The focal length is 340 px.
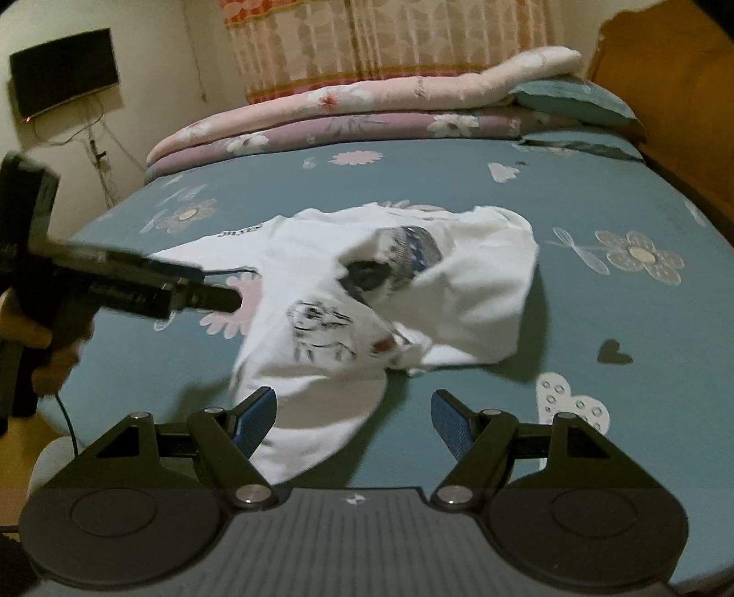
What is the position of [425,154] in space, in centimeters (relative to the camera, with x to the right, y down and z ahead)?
(18.0, -42.5, 81.9)

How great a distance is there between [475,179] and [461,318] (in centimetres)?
47.9

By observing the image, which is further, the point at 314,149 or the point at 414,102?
the point at 314,149

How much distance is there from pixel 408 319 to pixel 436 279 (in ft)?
0.156

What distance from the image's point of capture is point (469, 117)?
90.6 centimetres

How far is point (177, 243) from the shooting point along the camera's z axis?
629 mm

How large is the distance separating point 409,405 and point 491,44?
99.84 inches

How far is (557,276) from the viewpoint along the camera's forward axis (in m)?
0.372

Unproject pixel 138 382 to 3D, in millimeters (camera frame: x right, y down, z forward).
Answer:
(-260, 80, 340)

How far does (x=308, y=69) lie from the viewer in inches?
82.76

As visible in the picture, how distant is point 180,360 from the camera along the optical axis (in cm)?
36.1

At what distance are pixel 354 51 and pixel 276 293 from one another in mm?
2427

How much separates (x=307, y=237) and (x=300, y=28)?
2.459m

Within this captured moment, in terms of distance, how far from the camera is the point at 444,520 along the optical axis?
48 mm

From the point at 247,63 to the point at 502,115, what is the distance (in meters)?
2.361

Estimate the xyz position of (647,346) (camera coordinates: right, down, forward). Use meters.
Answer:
(0.308, 0.032, 0.263)

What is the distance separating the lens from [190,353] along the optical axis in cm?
36.8

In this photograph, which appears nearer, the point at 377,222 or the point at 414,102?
the point at 377,222

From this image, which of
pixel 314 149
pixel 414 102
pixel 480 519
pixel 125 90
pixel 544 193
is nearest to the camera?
pixel 480 519

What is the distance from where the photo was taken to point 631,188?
1.853 ft

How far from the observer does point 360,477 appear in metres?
0.234

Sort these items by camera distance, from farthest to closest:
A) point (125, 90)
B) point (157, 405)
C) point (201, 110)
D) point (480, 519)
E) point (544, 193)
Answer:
point (201, 110), point (125, 90), point (544, 193), point (157, 405), point (480, 519)

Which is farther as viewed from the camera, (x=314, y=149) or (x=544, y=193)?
(x=314, y=149)
